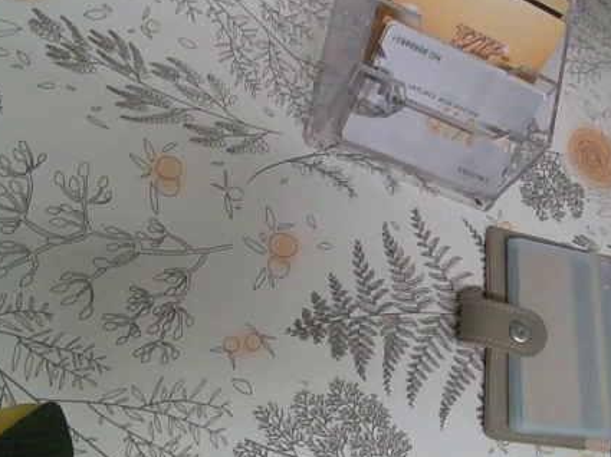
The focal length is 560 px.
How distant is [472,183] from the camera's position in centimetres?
27.6

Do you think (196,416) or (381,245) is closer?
(196,416)

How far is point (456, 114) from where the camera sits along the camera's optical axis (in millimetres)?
260

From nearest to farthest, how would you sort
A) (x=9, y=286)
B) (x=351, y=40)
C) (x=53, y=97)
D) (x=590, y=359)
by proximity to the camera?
(x=9, y=286) → (x=53, y=97) → (x=351, y=40) → (x=590, y=359)

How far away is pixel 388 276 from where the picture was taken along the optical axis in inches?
10.17

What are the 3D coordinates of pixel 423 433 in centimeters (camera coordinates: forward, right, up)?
(24.3, 5.2, -9.0)

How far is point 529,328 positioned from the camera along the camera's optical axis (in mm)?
253

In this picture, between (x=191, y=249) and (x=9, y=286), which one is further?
(x=191, y=249)

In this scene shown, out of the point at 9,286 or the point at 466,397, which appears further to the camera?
the point at 466,397

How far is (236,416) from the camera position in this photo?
0.22 m

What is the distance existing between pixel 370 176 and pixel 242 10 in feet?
0.33

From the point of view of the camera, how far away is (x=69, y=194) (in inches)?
8.58

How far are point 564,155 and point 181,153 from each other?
22.1 centimetres

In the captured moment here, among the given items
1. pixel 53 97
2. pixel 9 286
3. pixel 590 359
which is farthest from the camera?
pixel 590 359

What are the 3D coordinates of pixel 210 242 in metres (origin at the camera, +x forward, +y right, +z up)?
(0.233, -0.039, -0.006)

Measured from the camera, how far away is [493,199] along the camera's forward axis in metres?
0.28

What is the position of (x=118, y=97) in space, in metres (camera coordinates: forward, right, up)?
(0.235, -0.078, 0.055)

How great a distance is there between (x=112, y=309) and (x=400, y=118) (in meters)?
0.15

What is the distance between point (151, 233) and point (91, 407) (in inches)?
2.66

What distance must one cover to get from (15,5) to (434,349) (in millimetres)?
232

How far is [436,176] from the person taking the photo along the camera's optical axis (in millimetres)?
274

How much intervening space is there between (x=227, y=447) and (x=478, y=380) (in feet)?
0.40

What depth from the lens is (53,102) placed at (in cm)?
22.5
